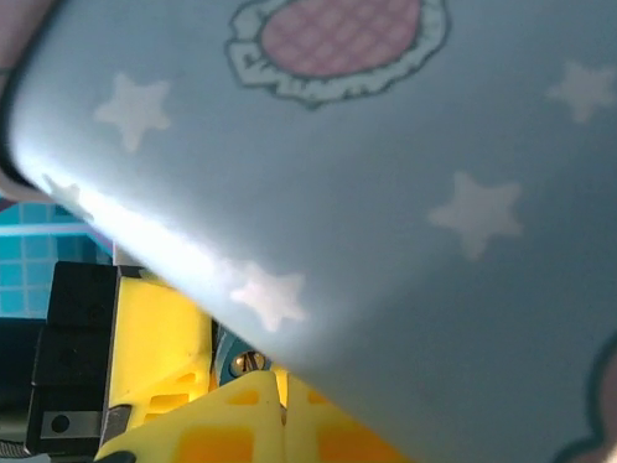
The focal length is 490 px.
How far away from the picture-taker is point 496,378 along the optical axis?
50 millimetres

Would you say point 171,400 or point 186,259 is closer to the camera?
point 186,259

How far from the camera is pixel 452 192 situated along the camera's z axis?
4.9cm

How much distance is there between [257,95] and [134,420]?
0.109 metres

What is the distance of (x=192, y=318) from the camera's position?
0.389 ft

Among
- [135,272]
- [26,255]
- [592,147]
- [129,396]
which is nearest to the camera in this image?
[592,147]

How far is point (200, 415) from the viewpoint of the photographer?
73 millimetres

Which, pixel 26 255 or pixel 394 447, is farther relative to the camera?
pixel 26 255

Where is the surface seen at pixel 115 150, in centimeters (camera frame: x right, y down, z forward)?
(-2.2, -0.9, 5.4)

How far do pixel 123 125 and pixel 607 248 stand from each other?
0.169 feet

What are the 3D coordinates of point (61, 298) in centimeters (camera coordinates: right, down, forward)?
(-9.2, 2.5, 17.6)

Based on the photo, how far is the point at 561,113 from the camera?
48mm

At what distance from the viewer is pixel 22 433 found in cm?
22.6

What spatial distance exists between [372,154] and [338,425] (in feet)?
0.139

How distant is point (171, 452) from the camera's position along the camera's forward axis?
6.5 centimetres

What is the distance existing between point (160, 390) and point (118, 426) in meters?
0.023

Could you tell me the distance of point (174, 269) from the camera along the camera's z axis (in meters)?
0.058

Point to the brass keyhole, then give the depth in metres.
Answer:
(243, 359), 0.114 metres
